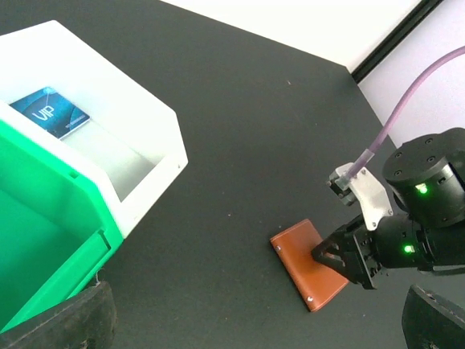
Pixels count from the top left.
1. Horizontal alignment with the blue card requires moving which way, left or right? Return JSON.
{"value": "left"}
